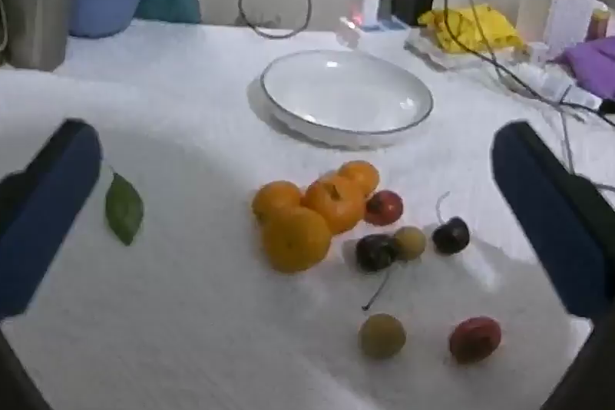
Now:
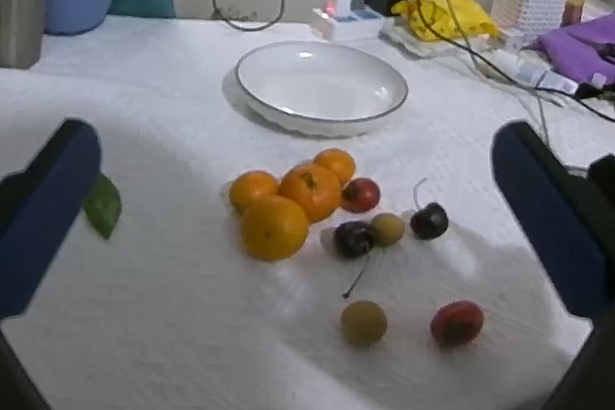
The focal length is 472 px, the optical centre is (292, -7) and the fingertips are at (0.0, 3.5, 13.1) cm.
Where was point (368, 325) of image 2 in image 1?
[386, 338]
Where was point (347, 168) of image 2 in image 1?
[371, 180]
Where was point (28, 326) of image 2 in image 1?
[37, 330]
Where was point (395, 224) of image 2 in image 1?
[416, 238]
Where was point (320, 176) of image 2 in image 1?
[344, 188]
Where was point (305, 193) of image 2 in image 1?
[328, 205]
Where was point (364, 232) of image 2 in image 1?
[386, 245]
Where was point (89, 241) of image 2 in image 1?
[108, 247]
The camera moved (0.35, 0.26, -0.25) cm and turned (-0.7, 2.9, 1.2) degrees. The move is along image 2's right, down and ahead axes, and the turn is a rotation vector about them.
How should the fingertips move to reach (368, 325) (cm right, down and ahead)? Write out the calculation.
Same point in image 1: (386, 338)
Lens distortion: too large to triangulate
Estimated depth ≈ 20.5 cm
Right of the camera ≈ 4.1 cm
Down from the camera ≈ 17.9 cm
From the fingertips = (right, down, depth) - fingertips = (4.1, 17.9, 20.5) - (0.0, 3.5, 13.1) = (4.1, 14.4, 7.4) cm
Between the fingers? no
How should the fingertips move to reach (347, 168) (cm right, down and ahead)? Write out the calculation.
Same point in image 1: (371, 180)
Lens distortion: too large to triangulate
Estimated depth ≈ 34.3 cm
Right of the camera ≈ 4.3 cm
Down from the camera ≈ 13.4 cm
From the fingertips = (right, down, depth) - fingertips = (4.3, 13.4, 34.3) - (0.0, 3.5, 13.1) = (4.3, 9.9, 21.2) cm
Between the fingers? no
